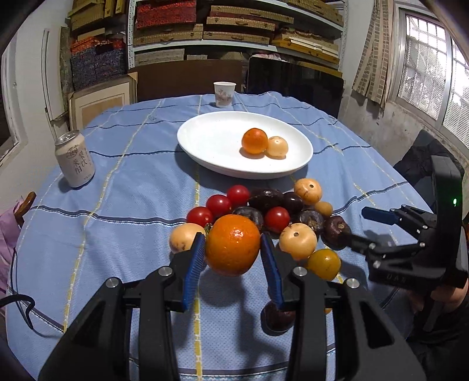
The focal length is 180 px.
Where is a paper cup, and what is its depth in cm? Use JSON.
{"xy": [224, 93], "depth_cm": 51.3}
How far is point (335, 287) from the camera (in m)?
0.065
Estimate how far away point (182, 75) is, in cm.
111.4
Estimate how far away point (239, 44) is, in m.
1.061
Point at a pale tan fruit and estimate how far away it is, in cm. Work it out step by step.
Pixel: (276, 147)
Endpoints: (267, 145), (288, 150)
Span in pixels = sqrt((288 - 267)^2 + (150 - 145)^2) = 22 px
Physical span: about 3.9 cm
Distance from the camera = focal length * physical span / span in pixels = 180 * 3.9 / 22 = 31.9 cm
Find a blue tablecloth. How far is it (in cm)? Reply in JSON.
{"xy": [123, 211], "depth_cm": 21.2}
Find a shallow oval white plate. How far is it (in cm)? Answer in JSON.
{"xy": [211, 140], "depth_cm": 34.8}
